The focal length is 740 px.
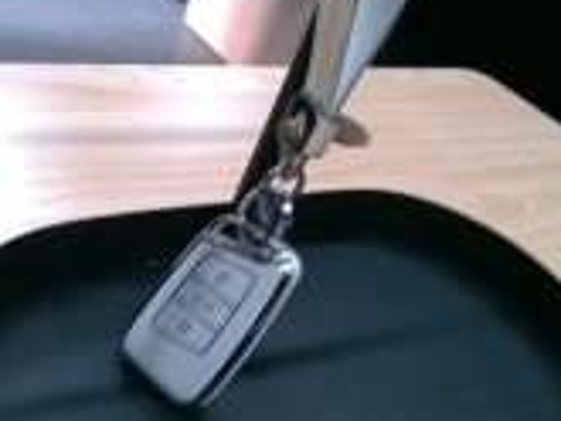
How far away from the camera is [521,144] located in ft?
1.998

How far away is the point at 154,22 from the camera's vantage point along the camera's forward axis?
247.0 centimetres

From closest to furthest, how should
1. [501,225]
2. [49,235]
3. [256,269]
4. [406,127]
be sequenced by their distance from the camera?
[256,269] → [49,235] → [501,225] → [406,127]

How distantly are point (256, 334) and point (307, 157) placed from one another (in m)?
0.062

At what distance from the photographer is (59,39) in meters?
2.118

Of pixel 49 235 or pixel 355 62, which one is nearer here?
pixel 355 62

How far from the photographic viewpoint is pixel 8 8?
7.143 feet

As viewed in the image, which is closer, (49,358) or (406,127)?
(49,358)

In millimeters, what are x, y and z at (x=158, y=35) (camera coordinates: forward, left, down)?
(2385, 401, -565)

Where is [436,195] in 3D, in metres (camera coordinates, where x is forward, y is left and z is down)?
(0.481, -0.095, -0.009)

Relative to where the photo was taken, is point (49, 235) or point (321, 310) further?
point (321, 310)

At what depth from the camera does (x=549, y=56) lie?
4.943 ft

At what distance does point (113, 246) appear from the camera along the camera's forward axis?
0.295 meters

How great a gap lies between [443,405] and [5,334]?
18.2cm

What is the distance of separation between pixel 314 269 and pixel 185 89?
0.596 ft

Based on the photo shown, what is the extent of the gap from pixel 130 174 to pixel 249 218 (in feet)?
0.469

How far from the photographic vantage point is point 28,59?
1949 mm

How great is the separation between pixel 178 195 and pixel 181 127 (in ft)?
0.241

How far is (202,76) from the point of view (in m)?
0.512

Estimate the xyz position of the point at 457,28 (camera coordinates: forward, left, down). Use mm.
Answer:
(1671, -369, -388)

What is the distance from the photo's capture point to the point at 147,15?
2512mm

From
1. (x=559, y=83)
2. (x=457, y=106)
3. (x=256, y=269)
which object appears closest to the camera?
(x=256, y=269)

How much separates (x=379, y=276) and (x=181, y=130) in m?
0.146
